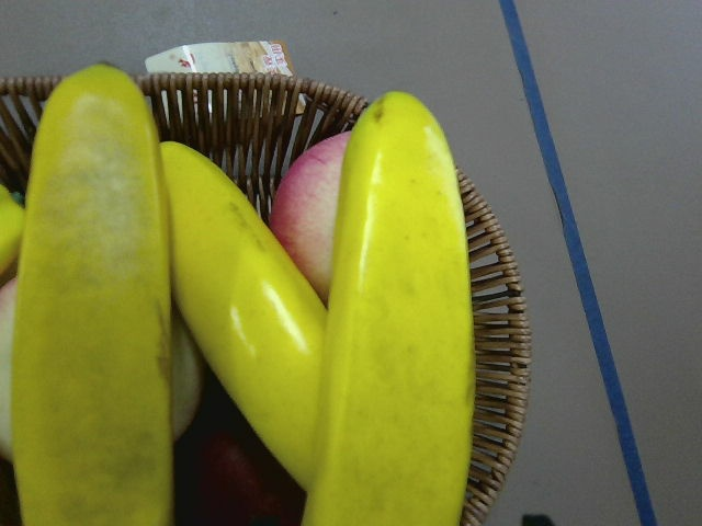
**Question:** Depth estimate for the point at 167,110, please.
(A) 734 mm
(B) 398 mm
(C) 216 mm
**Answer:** C

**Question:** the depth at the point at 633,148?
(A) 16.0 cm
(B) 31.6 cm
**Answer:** B

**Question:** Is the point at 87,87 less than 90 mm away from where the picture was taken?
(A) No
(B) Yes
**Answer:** A

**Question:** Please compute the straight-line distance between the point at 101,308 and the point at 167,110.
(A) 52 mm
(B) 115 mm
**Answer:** B

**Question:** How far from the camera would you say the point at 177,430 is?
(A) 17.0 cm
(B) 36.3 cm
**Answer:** A

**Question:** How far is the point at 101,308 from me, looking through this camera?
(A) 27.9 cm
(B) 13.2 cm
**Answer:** B

